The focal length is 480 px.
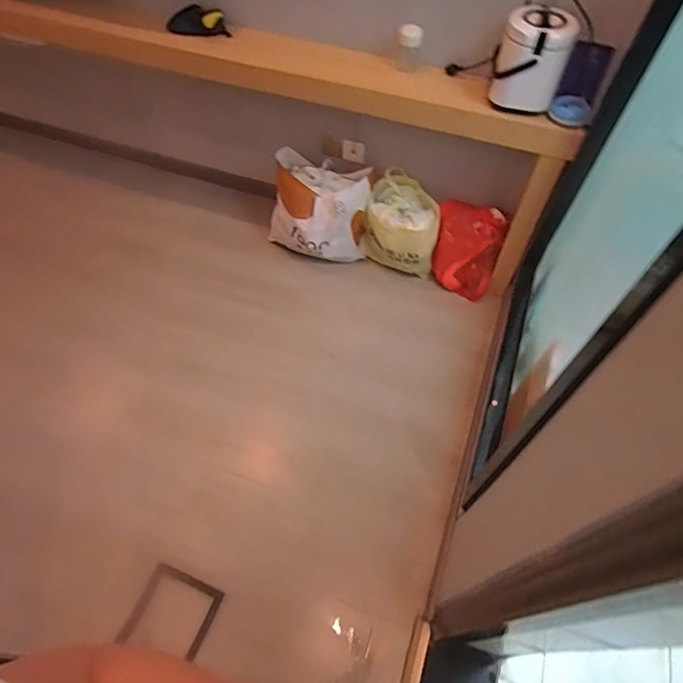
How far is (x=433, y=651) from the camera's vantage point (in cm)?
124.2

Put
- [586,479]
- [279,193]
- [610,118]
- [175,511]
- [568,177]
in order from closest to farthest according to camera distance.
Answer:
1. [586,479]
2. [610,118]
3. [568,177]
4. [279,193]
5. [175,511]

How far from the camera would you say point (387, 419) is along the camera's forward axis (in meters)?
2.034

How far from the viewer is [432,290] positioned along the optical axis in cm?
192.7

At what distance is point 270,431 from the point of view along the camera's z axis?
2.147 m

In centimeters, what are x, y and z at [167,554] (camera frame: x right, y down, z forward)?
(-67.8, 82.9, 184.9)

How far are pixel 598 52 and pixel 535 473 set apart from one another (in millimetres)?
1100

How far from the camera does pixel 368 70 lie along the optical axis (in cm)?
151.3

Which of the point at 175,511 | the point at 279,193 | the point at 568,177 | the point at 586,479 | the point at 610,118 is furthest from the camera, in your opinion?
the point at 175,511

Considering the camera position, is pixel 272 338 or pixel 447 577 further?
pixel 272 338

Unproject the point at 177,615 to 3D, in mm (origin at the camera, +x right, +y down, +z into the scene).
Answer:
(-420, 703, 1219)

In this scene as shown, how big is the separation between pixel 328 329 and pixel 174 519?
1.011m

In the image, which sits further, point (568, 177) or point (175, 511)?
point (175, 511)

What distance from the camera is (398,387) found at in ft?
6.632

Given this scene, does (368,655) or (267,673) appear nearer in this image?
(267,673)

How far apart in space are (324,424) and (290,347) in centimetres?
38.0

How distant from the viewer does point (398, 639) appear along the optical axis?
49.17 inches

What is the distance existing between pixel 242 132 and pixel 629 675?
6.851 ft

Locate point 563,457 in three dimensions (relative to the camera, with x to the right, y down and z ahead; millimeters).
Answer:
(508, 265, 1088)

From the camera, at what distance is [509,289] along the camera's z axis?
171.6 centimetres

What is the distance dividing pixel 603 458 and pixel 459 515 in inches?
17.13

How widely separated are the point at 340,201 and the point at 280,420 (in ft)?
3.322

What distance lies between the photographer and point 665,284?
49.6 cm
